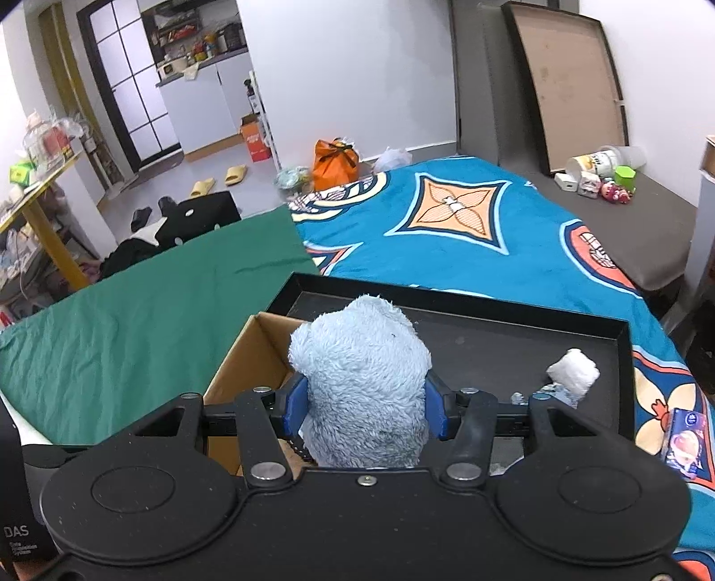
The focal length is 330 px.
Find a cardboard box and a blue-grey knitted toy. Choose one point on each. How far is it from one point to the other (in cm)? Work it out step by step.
Cardboard box: pixel (251, 130), depth ≈ 183.0 cm
Blue-grey knitted toy: pixel (363, 359), depth ≈ 12.2 cm
Difference in the image plane ≈ 128.4 cm
Depth difference = 183.0 − 12.2 = 170.8 cm
Straight-line distance = √(difference in the image plane² + depth difference²) = √(128.4² + 170.8²) = 213.7 cm
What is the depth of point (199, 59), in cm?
193.3
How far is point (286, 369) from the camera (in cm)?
33.8
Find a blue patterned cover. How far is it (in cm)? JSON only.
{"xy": [455, 225], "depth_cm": 49.0}
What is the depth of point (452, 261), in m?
0.441
